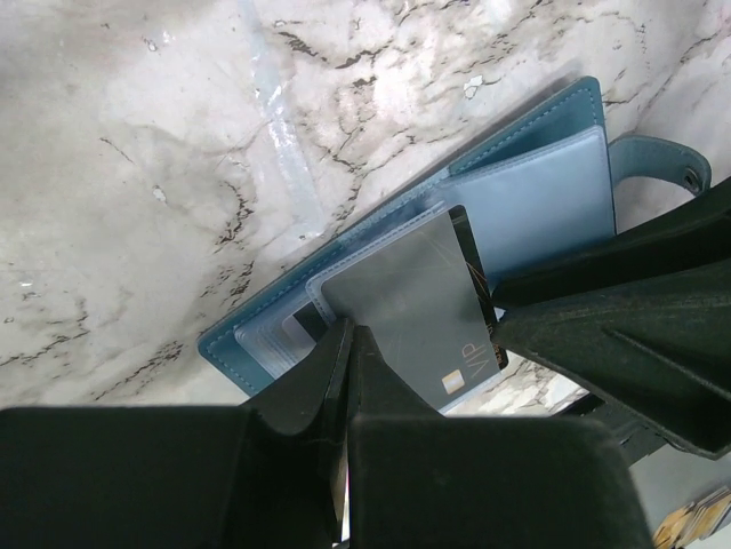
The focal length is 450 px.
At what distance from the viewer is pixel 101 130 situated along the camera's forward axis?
0.343 ft

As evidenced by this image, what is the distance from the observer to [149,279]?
0.419 feet

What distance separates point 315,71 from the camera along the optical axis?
11.8 cm

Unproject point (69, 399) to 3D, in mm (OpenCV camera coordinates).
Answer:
(-92, 37, 136)

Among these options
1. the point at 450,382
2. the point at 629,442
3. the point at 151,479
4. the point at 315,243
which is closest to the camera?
the point at 151,479

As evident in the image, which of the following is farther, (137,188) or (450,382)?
(450,382)

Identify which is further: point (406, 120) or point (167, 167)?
point (406, 120)

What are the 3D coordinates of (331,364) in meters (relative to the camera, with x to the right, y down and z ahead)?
(-0.008, 0.019, 0.103)

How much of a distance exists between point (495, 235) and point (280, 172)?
0.08m

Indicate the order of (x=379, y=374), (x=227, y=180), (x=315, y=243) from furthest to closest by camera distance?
1. (x=315, y=243)
2. (x=227, y=180)
3. (x=379, y=374)

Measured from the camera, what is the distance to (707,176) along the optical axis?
16.3cm

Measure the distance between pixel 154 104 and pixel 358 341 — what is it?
7.8 cm

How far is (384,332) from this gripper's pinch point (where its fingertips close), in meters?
0.02

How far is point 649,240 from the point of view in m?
0.15

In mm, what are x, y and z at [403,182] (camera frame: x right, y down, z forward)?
(12, -32, 147)

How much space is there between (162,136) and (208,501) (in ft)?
0.34

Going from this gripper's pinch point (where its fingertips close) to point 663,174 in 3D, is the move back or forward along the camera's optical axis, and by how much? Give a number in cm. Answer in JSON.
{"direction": "forward", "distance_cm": 2.5}

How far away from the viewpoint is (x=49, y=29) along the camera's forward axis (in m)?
0.09

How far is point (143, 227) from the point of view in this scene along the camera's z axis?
120mm

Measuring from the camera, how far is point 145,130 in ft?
0.36

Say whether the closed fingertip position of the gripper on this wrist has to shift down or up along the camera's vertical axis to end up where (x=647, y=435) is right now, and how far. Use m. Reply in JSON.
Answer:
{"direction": "down", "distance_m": 0.109}

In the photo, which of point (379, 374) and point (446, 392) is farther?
point (446, 392)

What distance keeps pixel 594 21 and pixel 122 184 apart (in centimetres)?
15.5

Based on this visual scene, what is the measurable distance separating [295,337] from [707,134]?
8.13 inches

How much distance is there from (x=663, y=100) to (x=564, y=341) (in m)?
0.11

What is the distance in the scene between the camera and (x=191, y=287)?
0.13 metres

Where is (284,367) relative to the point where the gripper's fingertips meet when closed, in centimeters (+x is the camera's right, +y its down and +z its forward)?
(-2.3, 1.2, 0.8)
